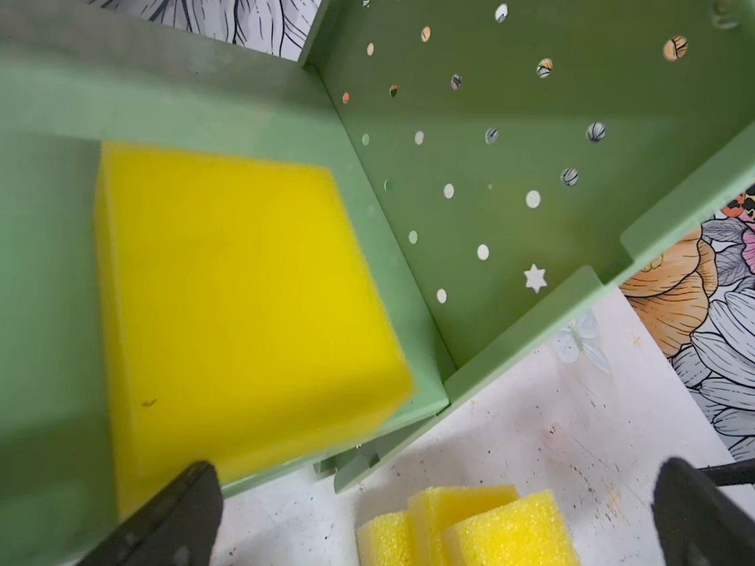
How far left or right should I steer the arm to line up with the yellow sponge at (516, 561)?
A. left 3.9 cm
B. right 3.9 cm
B. right 3.9 cm

camera view, up or down, to get the fingers pointed at the yellow sponge at (516, 561)
A. down
B. up
A. down

What's the approach distance from the fingertips to the yellow sponge at (516, 561)?
A. 6.7 cm
B. 4.7 cm
A. 6.7 cm

